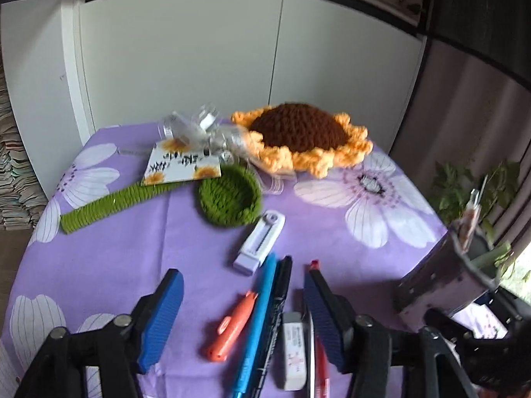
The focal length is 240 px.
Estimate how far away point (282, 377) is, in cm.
14.8
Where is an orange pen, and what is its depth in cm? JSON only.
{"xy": [233, 324], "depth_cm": 16.6}
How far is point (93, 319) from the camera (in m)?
0.158
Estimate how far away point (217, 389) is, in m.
0.138
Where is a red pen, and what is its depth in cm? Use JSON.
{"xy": [320, 371], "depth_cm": 14.7}
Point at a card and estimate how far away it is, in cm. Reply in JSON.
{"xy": [181, 164], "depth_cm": 27.1}
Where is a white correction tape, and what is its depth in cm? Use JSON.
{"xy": [260, 241], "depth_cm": 22.5}
